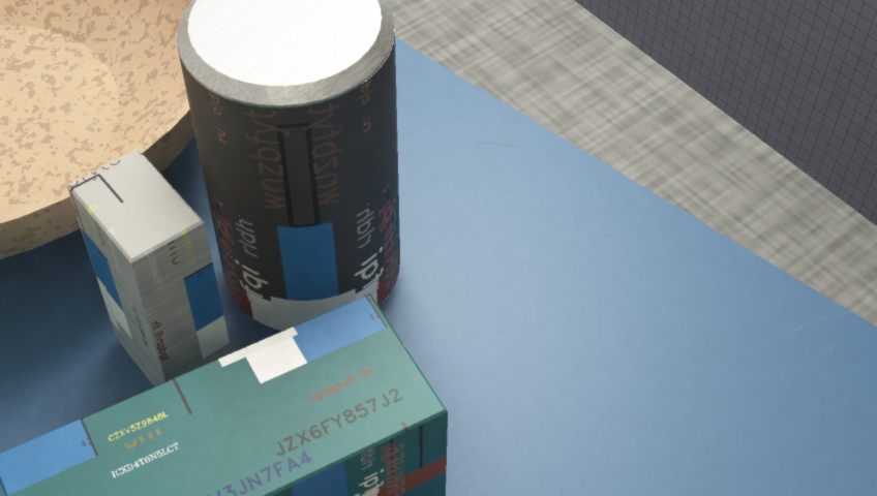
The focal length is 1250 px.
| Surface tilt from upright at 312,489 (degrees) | 0° |
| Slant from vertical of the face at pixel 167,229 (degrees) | 90° |
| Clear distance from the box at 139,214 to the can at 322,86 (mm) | 16 millimeters |
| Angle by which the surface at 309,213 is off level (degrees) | 90° |
